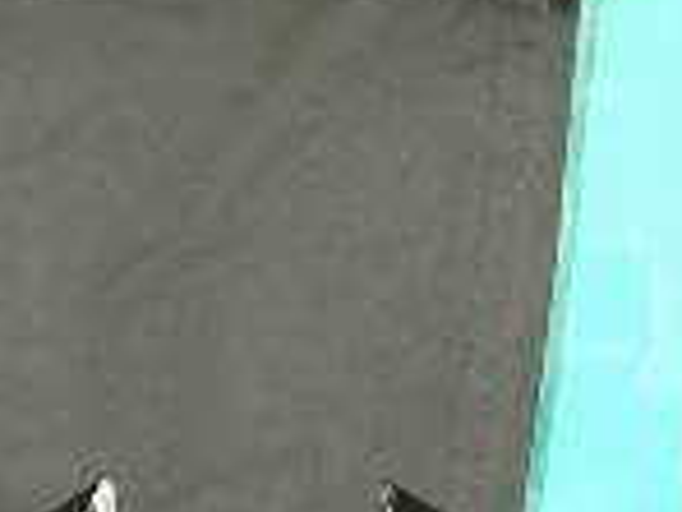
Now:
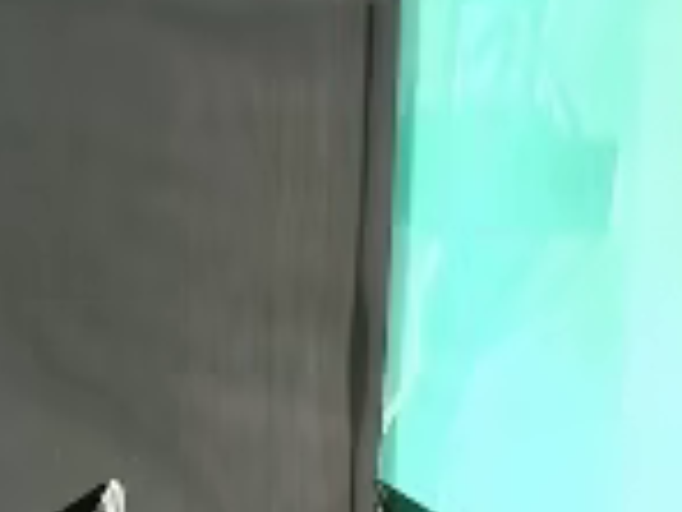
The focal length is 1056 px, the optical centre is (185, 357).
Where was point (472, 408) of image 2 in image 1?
out of view
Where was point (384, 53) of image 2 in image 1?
out of view
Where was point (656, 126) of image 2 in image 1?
out of view
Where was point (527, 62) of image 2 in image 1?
out of view
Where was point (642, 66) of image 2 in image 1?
out of view
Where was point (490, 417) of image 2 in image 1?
out of view
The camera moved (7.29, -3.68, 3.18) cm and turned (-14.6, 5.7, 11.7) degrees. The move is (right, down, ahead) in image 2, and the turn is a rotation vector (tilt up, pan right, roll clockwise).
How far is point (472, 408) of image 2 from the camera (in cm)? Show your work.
Same point in image 1: out of view, so can't triangulate
Estimated depth ≈ 27.6 cm
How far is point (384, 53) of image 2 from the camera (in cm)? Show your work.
Same point in image 1: out of view, so can't triangulate
Estimated depth ≈ 24.8 cm
